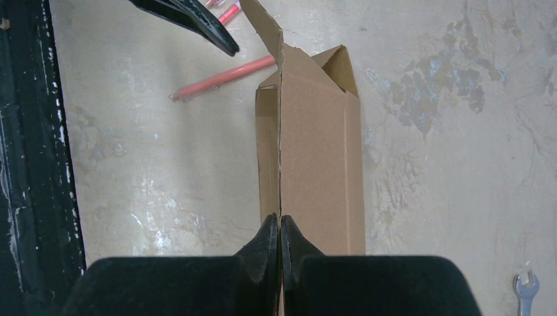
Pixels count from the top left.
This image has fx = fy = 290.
(1) Estimate how far from the lens the point at x=388, y=218 is. Tell me briefly.
Solution: Estimated at 14.4 inches.
(2) Checking: how far is the point at x=504, y=285 from my camera right now? Tell me briefly.
Solution: About 15.1 inches from the camera.
(3) Is the point at x=328, y=43 less than 20 inches out from the lens? Return a boolean.
Solution: True
(4) What distance separates the point at x=51, y=261 from the camera? Answer in a sentence.
Solution: I'd say 12.5 inches.
(5) From where this photo was taken, how far away is the point at x=113, y=224? Answer in a sentence.
Solution: It's roughly 13.0 inches from the lens.
